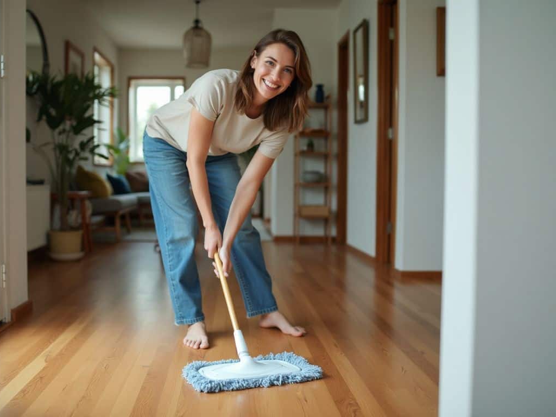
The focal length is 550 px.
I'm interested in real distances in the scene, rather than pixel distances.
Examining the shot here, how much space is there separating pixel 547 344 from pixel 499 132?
361 millimetres

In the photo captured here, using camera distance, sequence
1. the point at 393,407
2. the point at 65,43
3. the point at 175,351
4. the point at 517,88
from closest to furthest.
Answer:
the point at 517,88
the point at 393,407
the point at 175,351
the point at 65,43

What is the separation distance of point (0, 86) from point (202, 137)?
34.1 inches

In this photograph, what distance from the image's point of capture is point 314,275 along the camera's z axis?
10.9 ft

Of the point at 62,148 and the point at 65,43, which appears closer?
the point at 62,148

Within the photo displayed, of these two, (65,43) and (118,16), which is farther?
(118,16)

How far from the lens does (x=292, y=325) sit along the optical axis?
2.03 m

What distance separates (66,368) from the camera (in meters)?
1.54

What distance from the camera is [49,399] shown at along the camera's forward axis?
1310mm

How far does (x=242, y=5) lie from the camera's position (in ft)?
17.9

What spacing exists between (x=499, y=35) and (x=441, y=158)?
8.01ft

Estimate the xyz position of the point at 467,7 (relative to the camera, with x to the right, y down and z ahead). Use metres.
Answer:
(0.31, -0.33, 0.93)

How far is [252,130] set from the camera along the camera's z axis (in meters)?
1.76

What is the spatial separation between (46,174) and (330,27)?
2941 millimetres

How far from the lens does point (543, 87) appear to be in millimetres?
921

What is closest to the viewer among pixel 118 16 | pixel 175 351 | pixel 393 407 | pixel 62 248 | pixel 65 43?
pixel 393 407

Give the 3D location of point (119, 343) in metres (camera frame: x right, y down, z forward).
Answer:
(-0.53, 0.45, 1.81)

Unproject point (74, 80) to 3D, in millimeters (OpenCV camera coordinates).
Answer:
(-1484, -931, 3894)

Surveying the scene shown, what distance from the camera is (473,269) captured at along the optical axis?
0.91 metres

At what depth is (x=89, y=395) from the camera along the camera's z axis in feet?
4.40

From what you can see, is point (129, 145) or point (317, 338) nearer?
point (317, 338)

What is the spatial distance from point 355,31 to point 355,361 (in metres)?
3.36

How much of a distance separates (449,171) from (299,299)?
168cm
